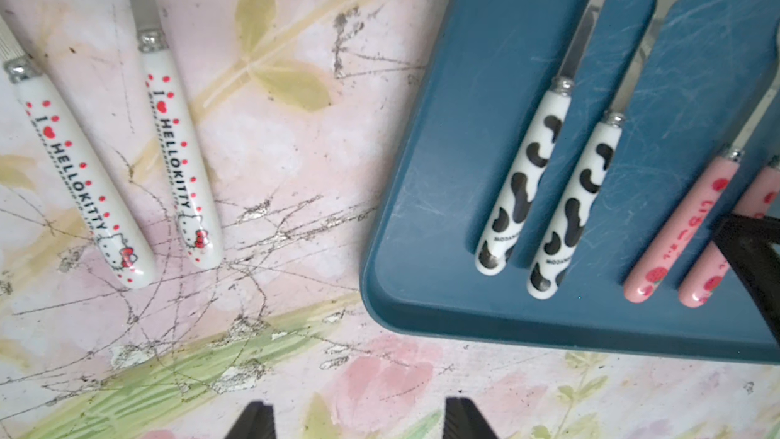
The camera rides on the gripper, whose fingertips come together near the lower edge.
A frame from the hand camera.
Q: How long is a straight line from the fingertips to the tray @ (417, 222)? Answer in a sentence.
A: The gap is 4.2 in.
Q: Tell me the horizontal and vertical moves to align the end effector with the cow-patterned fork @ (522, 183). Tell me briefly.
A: Approximately 2.7 in to the right and 0.3 in up.
